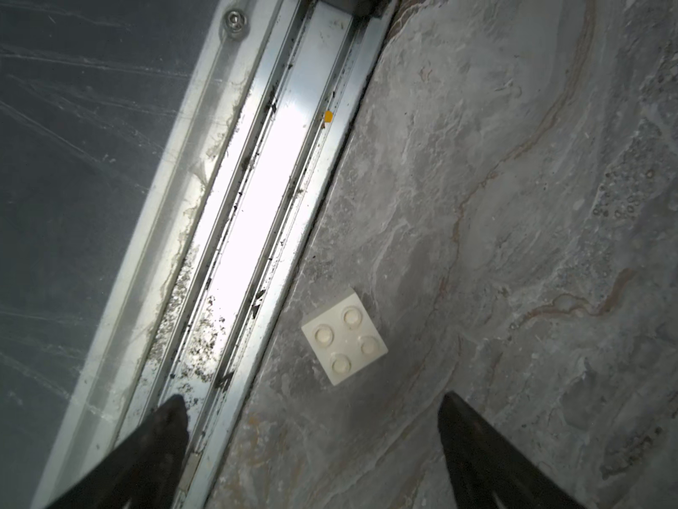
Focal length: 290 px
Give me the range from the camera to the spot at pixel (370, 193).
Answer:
Estimated at 16.2 centimeters.
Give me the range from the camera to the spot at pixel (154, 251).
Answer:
Estimated at 14.7 centimeters.
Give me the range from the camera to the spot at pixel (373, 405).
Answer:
Estimated at 16.5 centimeters.
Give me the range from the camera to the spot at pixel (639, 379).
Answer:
Estimated at 17.8 centimeters.
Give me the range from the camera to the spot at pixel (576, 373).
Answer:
Estimated at 17.4 centimeters.
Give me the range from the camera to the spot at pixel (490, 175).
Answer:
Estimated at 16.7 centimeters.
